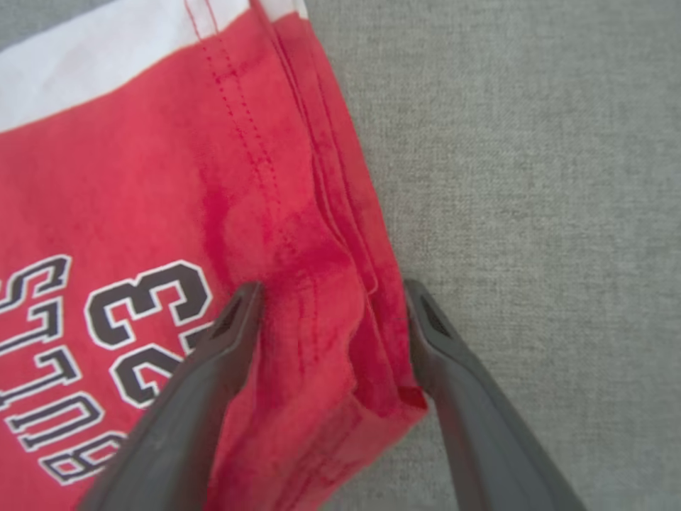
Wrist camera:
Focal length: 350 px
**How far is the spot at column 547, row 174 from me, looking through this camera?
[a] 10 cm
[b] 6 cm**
[a] 10 cm

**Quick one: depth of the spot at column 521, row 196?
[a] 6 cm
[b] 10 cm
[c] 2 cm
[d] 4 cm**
[b] 10 cm

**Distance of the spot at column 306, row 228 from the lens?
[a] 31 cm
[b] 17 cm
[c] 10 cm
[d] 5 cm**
[c] 10 cm

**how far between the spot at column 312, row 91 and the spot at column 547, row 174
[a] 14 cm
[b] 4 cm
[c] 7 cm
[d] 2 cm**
[c] 7 cm

